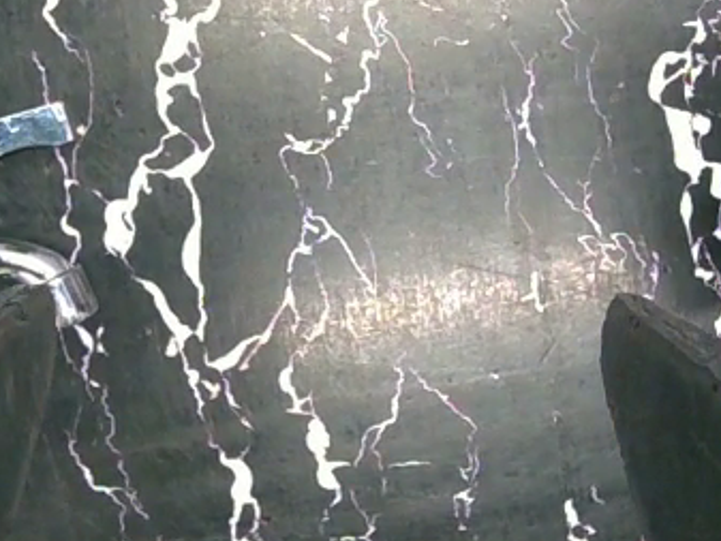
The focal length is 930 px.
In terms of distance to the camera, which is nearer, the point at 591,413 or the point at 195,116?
the point at 195,116

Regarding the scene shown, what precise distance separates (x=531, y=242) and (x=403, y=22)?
0.321 ft

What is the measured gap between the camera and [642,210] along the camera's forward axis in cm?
36.4

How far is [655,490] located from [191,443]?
0.256m

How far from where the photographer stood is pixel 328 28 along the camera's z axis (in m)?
0.337

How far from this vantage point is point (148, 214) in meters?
0.342

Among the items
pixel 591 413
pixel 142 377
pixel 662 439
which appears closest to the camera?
pixel 662 439

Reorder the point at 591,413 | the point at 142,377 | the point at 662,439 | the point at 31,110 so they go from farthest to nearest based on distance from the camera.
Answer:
the point at 591,413
the point at 142,377
the point at 31,110
the point at 662,439

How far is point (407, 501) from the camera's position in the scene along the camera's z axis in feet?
1.228

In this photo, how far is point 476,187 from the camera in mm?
354

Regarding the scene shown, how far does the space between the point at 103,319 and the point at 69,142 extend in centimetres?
6.7

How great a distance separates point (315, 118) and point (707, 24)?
156 millimetres

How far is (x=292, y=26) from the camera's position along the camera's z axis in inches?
13.19

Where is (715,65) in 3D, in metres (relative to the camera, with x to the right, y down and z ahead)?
(0.138, -0.080, 0.357)

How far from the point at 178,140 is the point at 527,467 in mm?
188

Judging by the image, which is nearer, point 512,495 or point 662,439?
point 662,439

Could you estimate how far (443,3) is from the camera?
34.0cm

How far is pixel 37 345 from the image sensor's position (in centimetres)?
14.7

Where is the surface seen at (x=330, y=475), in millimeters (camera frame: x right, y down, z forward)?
(-12, 80, 369)

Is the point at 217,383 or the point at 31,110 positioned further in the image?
the point at 217,383

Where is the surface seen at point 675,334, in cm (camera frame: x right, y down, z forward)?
(4.1, 0.8, 12.3)

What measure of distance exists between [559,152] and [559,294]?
0.181ft

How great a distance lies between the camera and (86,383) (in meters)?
0.350
